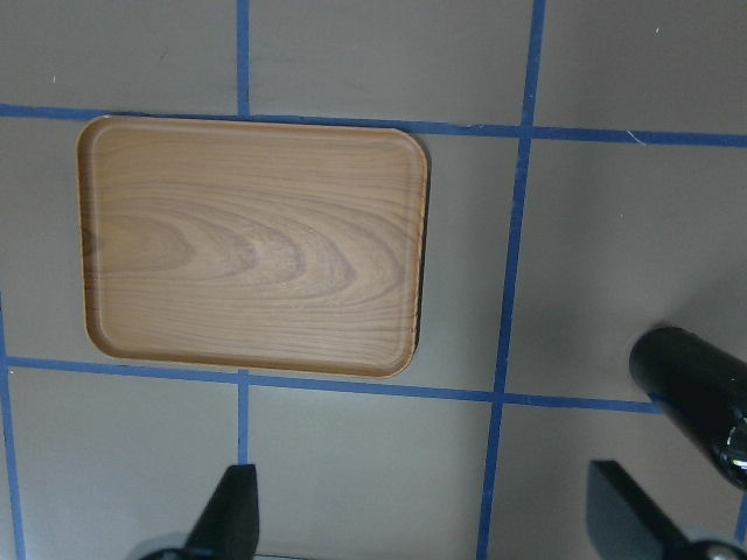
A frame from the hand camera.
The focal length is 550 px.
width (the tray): 307mm
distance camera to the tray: 490mm
